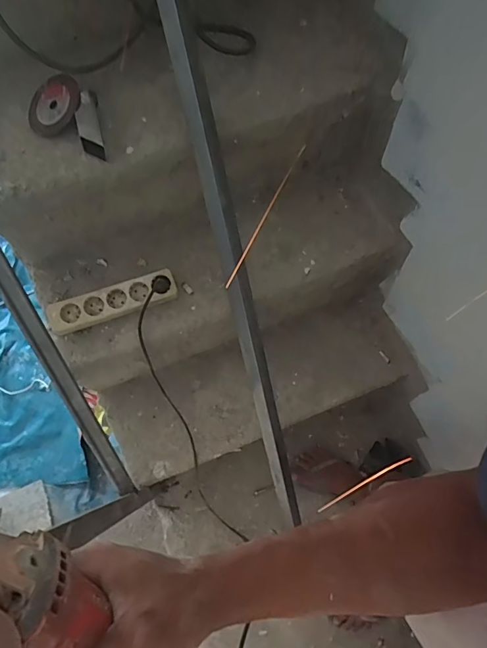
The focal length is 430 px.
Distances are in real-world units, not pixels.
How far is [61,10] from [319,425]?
1.147 m

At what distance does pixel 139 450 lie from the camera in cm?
101.6

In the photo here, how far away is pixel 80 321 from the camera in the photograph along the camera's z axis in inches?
31.91

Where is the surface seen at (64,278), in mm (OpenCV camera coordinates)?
(-367, -94, 871)

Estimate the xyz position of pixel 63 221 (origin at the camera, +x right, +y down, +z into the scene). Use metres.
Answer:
(-0.329, -0.187, 0.778)

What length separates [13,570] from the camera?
21.7cm

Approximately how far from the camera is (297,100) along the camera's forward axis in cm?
77.0

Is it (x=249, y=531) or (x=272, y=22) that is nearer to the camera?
(x=272, y=22)

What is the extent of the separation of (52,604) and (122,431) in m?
0.833

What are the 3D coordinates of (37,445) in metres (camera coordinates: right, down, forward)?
(-1.114, 0.655, 2.296)

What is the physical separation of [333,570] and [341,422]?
3.381 ft

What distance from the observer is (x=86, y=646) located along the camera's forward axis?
0.235 meters

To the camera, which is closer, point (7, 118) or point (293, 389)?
point (7, 118)

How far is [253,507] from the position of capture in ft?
4.084

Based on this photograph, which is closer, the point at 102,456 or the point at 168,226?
the point at 102,456

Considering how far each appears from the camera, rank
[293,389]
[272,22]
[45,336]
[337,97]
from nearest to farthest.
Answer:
[45,336], [337,97], [272,22], [293,389]

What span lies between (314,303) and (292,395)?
0.782ft

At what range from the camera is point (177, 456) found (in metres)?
1.013

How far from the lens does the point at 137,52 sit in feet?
2.443

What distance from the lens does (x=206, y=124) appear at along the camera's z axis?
2.212ft

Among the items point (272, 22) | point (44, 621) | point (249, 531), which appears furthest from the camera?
point (249, 531)

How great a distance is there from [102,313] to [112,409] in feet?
1.034

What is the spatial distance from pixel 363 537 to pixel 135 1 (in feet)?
2.633
